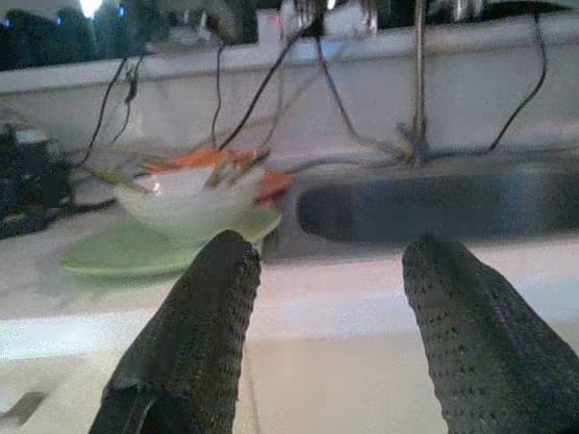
Can you tell me which is farther away, the spot at pixel (27, 106) or the spot at pixel (562, 364)?

The spot at pixel (27, 106) is the farther one.

How far is the spot at pixel (132, 282) from me, looking through this camera? Round it.

Looks like 37 cm.

Please identify which of the spot at pixel (478, 157) and the spot at pixel (256, 374) is nearest the camera.

The spot at pixel (256, 374) is closer.

is the spot at pixel (327, 250) behind the spot at pixel (215, 47) depth-wise
True or false?

False.

Could you tell me how far apart the spot at pixel (256, 374) and the spot at pixel (132, 282) really are? Round it.

That's roughly 13 cm.

